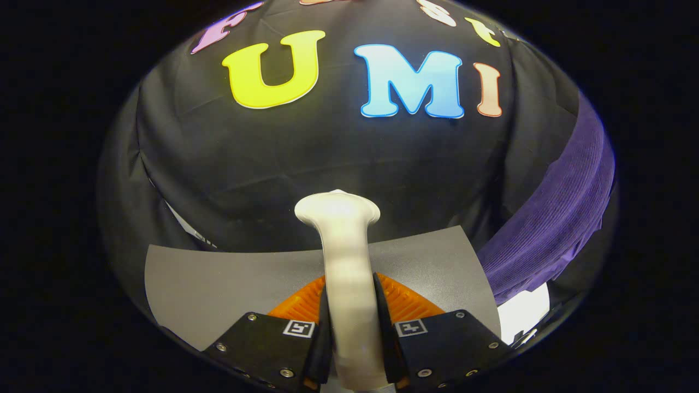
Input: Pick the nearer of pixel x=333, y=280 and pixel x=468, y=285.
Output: pixel x=333, y=280
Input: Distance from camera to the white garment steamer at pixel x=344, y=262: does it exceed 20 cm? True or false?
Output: false
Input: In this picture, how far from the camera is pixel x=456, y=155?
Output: 58.8 cm
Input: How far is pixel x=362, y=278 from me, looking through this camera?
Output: 11.5 cm
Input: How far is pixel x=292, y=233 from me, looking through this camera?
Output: 77.0 cm
